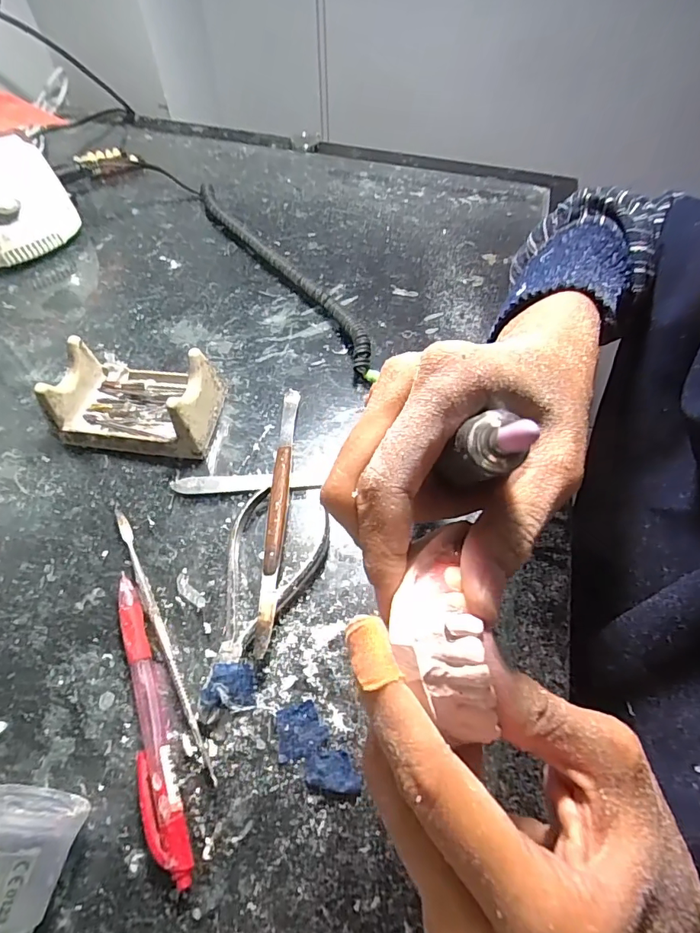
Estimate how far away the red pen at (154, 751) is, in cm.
22.2
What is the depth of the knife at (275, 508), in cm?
28.0
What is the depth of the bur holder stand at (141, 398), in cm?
30.4
